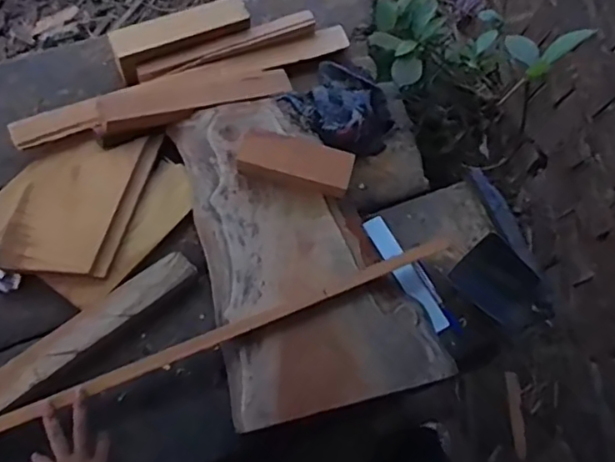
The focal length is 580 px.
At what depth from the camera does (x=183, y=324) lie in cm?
79.1

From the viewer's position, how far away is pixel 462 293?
2.738 feet

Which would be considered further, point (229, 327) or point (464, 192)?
point (464, 192)

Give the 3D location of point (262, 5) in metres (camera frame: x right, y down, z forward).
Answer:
(-0.077, -0.380, 0.975)

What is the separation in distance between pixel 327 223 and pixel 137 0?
1193 millimetres

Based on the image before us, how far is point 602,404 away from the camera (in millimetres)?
1359

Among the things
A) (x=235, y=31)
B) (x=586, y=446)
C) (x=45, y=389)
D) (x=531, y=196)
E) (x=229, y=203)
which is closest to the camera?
(x=45, y=389)

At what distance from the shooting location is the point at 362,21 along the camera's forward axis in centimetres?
100.1

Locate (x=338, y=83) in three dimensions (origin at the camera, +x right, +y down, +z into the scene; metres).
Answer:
(0.050, -0.235, 0.924)

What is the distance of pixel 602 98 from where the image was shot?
1.302m

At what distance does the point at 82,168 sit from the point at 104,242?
0.341 ft

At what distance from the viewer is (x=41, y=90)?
2.868 ft

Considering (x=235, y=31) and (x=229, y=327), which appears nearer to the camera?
(x=229, y=327)

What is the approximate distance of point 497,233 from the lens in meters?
0.868

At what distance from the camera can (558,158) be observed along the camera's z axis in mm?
1463

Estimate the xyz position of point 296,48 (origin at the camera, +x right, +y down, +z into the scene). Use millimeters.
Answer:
(-18, -293, 930)

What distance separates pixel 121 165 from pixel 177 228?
0.116 metres

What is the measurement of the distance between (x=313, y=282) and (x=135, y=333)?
0.820ft

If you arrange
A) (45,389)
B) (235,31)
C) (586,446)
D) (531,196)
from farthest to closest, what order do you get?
(531,196)
(586,446)
(235,31)
(45,389)

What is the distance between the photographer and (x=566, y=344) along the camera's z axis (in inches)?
58.23

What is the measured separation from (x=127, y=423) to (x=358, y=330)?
12.62 inches

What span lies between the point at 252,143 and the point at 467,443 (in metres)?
0.982

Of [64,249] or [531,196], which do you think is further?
[531,196]
